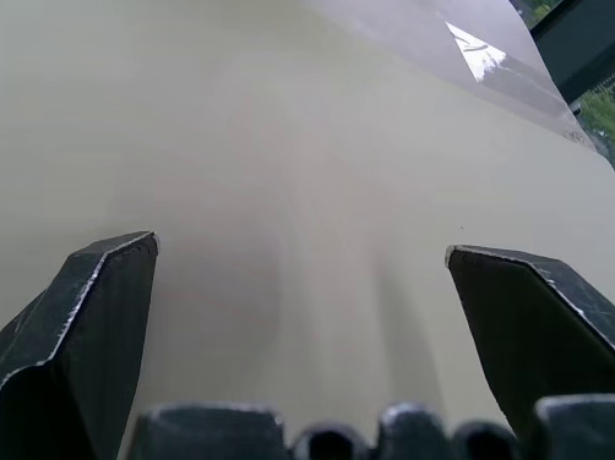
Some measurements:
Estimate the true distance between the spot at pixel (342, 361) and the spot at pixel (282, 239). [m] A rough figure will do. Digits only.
0.03

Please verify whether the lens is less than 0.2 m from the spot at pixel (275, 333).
Yes.

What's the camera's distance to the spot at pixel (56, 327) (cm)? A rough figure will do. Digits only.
6

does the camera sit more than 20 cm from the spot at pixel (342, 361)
No.

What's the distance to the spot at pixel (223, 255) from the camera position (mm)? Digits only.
110

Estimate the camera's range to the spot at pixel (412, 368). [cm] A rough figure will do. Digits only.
12

